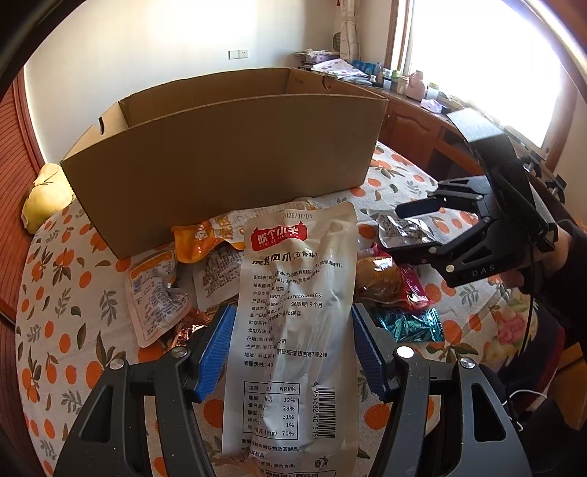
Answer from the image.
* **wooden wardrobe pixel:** Not in frame
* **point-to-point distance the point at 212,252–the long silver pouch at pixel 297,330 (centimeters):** 10.2
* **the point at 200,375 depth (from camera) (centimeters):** 6.5
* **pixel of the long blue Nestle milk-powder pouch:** Not found
